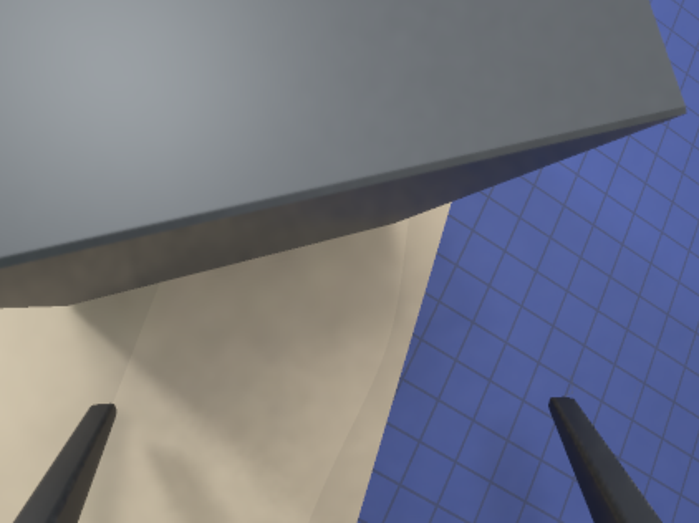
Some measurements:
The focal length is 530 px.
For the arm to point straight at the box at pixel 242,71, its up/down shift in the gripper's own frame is 8.8 cm up.
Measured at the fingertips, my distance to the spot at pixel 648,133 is 15.2 cm.
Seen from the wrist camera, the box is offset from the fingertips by 0.9 cm left.
